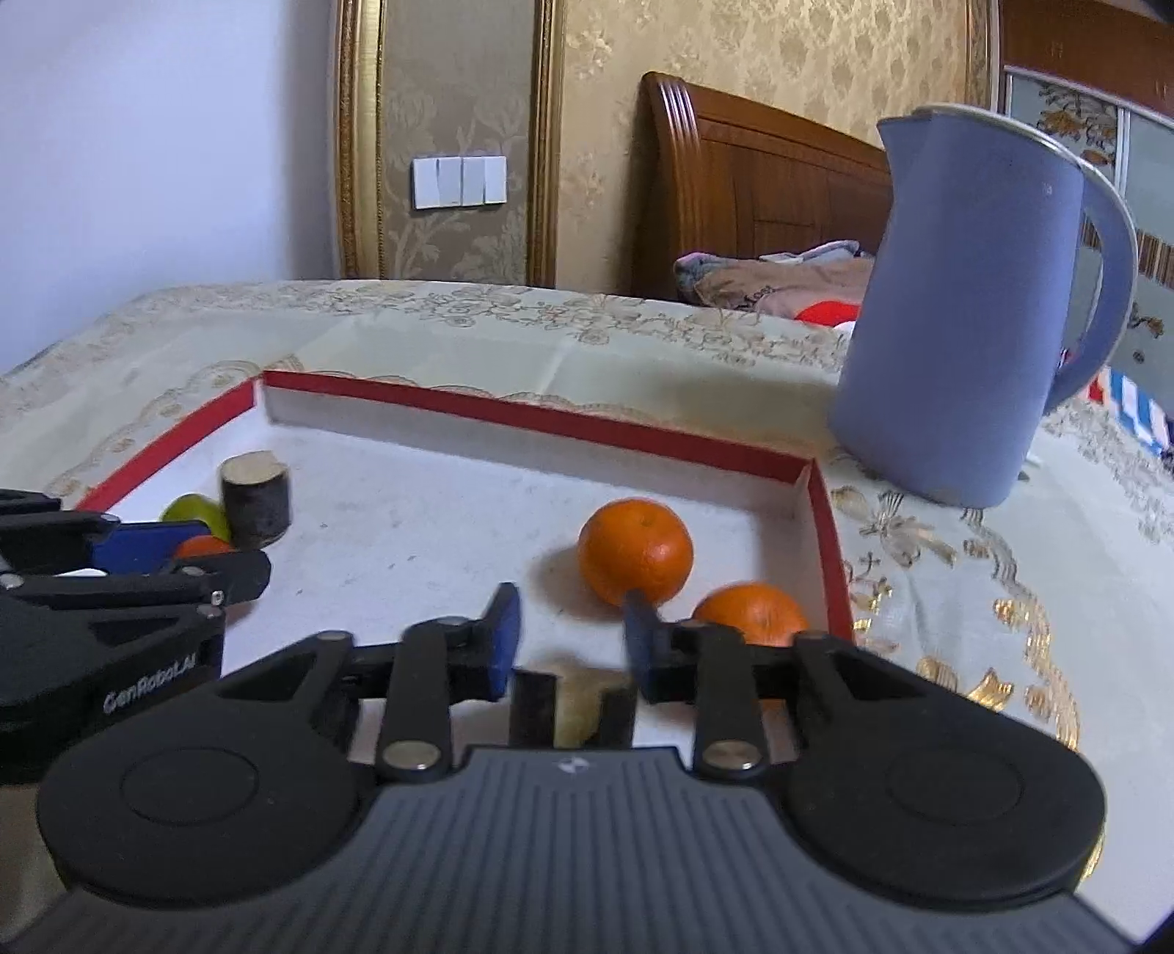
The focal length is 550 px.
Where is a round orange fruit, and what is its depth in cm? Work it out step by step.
Pixel: (633, 544)
Endpoints: (577, 554), (692, 550)
Size in the image = sqrt((692 - 577)^2 + (554 - 550)^2) = 115 px
Real size: about 4.2 cm
Depth = focal length * real size / size in the image = 550 * 4.2 / 115 = 20.1 cm
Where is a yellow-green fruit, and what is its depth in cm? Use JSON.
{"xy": [185, 508], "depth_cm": 18.9}
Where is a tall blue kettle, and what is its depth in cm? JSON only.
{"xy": [952, 379], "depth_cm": 25.0}
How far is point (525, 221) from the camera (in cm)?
95.8
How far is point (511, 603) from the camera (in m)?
0.120
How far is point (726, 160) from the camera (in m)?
1.061
